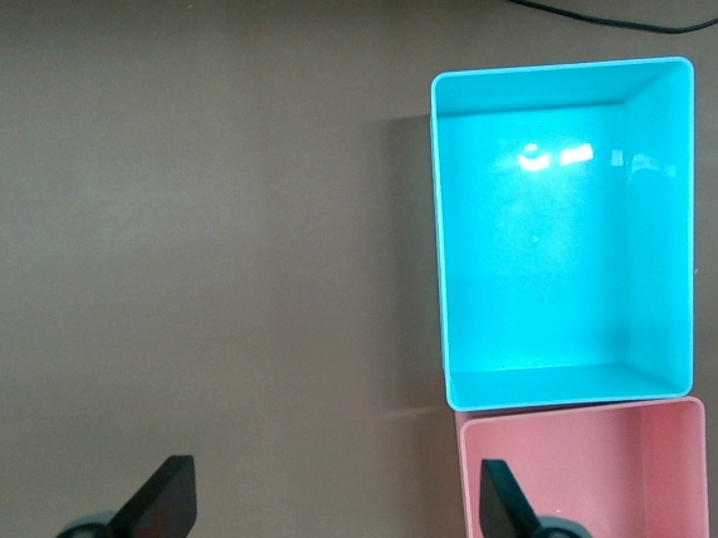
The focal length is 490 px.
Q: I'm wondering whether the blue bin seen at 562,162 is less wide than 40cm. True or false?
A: true
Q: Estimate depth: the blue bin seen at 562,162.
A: roughly 54.6cm
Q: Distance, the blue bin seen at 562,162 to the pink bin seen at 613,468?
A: roughly 36.2cm
